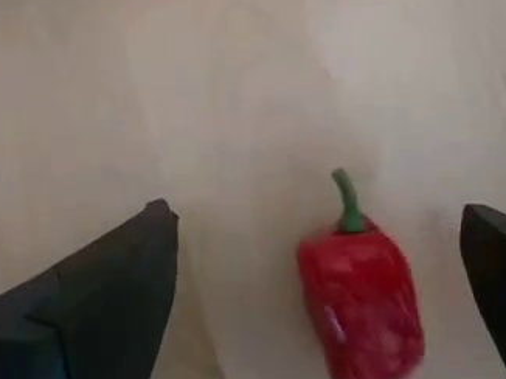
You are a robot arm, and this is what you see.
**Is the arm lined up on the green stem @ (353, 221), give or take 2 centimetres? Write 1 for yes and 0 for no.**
1

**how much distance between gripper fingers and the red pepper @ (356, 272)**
1.2 centimetres

